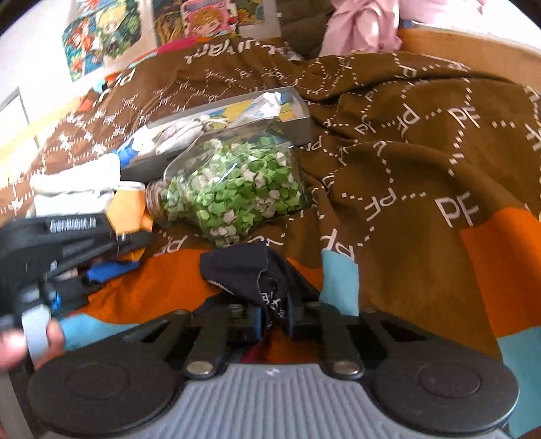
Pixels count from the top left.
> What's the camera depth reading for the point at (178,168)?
0.253 m
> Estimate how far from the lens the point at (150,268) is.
0.213 m
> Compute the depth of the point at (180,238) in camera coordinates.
0.235 m
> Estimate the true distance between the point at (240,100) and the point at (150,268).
0.429 m
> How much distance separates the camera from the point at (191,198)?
0.225 m
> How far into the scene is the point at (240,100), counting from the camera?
0.491 m
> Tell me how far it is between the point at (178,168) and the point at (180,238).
0.079 m
